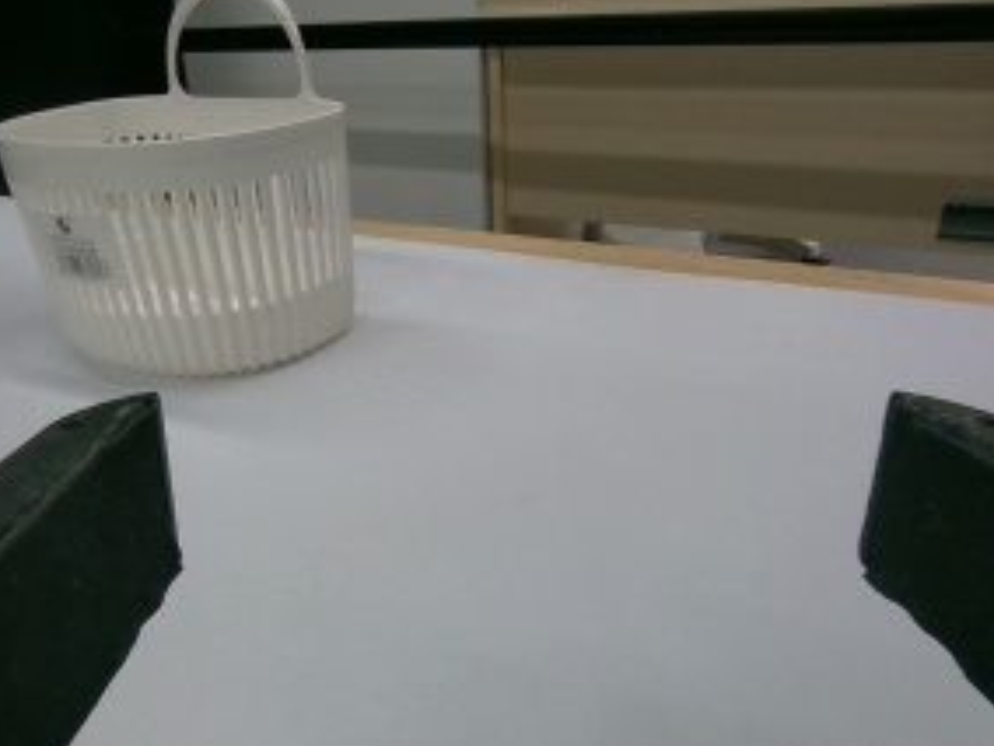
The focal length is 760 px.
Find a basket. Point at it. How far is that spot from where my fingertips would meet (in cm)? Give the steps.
Where the fingertips would meet: pixel (509, 419), depth ≈ 11.2 cm
Basket: pixel (180, 190), depth ≈ 28.5 cm
Forward = object depth − fingertip depth = 28.5 − 11.2 = 17.3 cm
Right of the fingertips ≈ -11.0 cm
Down from the fingertips ≈ -7.6 cm
Distance = √(forward² + right² + down²) = √(17.3² + (-11.0)² + (-7.6)²) = 21.9 cm
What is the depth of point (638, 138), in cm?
140.2
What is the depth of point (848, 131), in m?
1.250
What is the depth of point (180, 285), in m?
0.302
